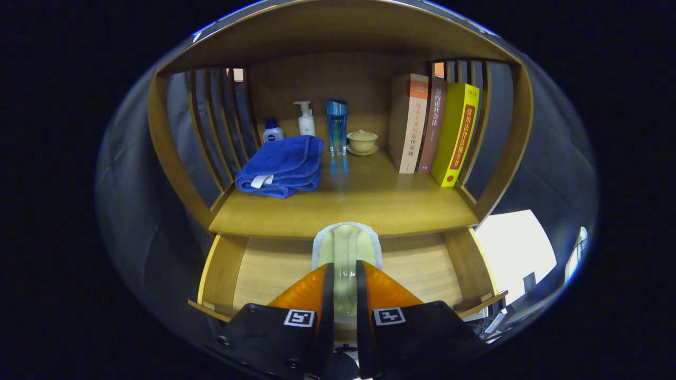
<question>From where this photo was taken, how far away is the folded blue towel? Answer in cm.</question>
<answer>Approx. 33.4 cm.</answer>
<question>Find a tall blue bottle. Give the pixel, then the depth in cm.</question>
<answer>(337, 128), 43.5 cm</answer>
